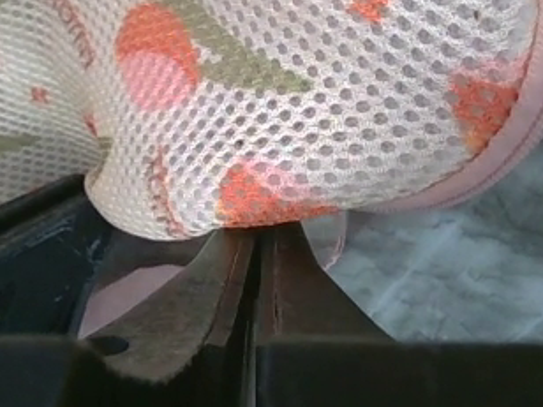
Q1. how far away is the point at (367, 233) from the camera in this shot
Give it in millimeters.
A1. 174

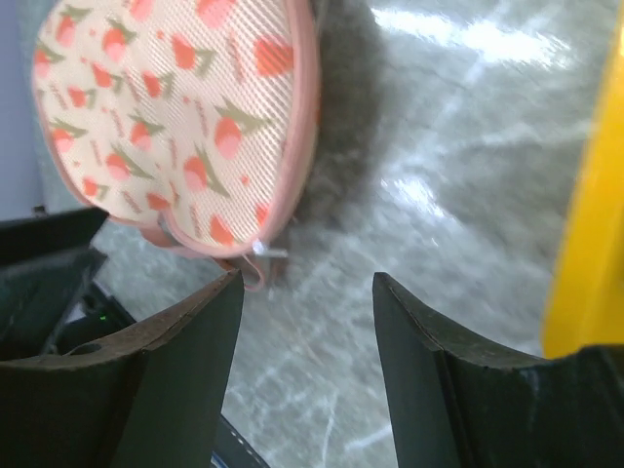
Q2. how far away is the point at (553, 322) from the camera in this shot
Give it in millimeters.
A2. 116

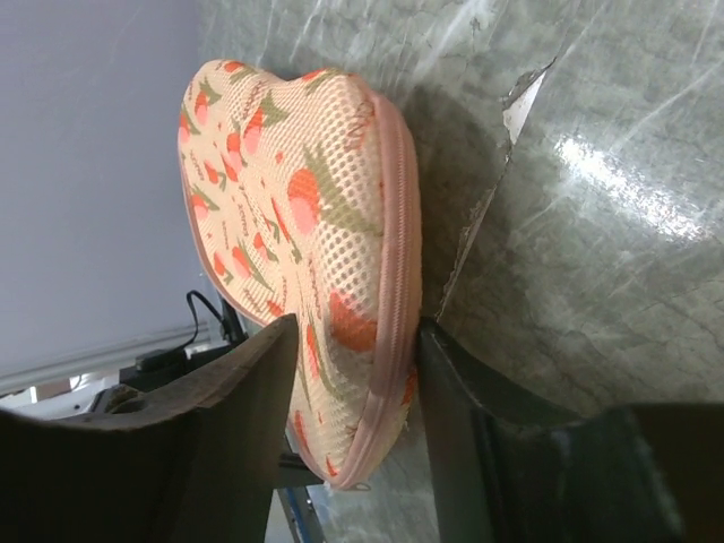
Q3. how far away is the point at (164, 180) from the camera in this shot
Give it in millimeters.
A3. 675

